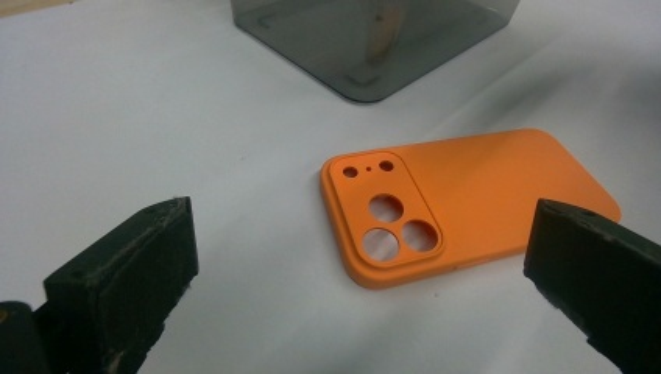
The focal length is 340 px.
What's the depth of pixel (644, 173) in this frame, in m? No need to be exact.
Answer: about 0.22 metres
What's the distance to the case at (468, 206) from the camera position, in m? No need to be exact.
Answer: about 0.17 metres
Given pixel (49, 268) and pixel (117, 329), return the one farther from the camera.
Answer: pixel (49, 268)
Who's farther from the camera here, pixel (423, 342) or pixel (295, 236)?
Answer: pixel (295, 236)
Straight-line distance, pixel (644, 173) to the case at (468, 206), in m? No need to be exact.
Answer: about 0.14 metres
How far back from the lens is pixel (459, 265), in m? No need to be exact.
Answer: about 0.16 metres
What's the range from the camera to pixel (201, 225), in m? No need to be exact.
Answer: about 0.17 metres
